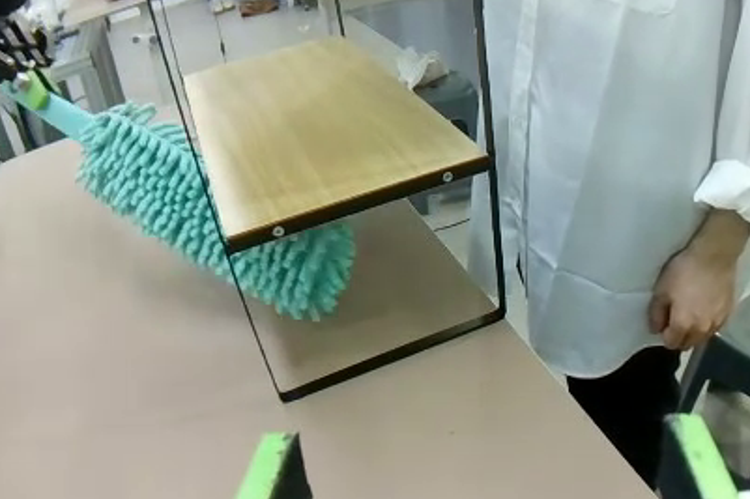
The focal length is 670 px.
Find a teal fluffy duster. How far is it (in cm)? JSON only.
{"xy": [141, 165], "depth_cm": 56.2}
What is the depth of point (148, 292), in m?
0.667
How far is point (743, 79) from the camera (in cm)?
52.6
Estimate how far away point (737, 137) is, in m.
0.552
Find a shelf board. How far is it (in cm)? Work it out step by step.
Position in the image: (315, 137)
Endpoints: (206, 165), (416, 97)
Apparent span = sqrt((416 - 206)^2 + (165 - 97)^2) = 221 px
Actual span: about 19.4 cm
Depth = focal length * actual span / apparent span = 670 * 19.4 / 221 = 58.8 cm
